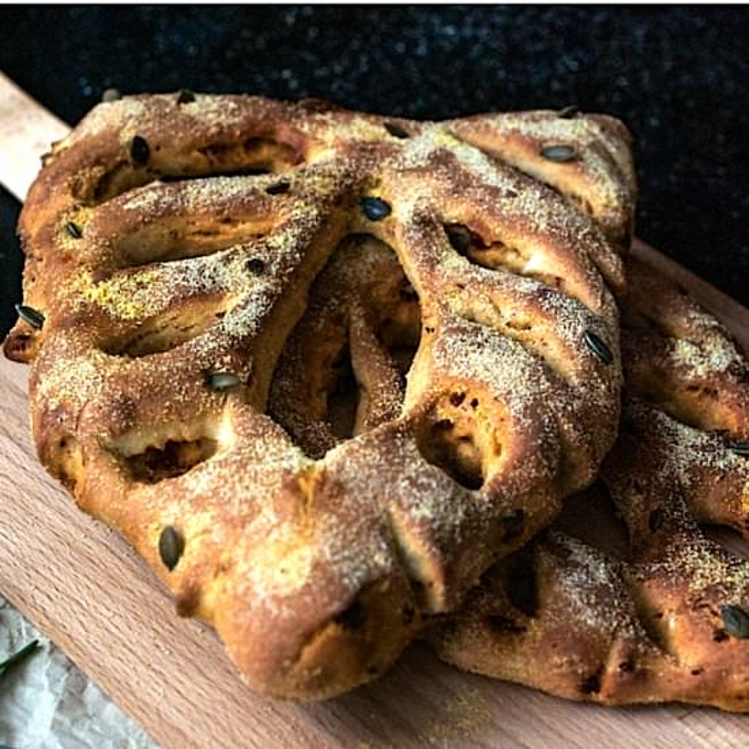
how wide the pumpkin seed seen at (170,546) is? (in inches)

roughly 0.3 in

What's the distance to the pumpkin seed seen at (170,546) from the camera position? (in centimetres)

The camera is 52.9 cm from the pumpkin seed seen at (170,546).

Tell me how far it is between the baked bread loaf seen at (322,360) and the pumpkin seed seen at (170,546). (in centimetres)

I'd say 10.7 cm.

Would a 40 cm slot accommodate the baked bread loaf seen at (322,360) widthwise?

Yes

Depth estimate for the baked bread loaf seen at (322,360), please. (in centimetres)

It's roughly 61.3 cm from the lens.

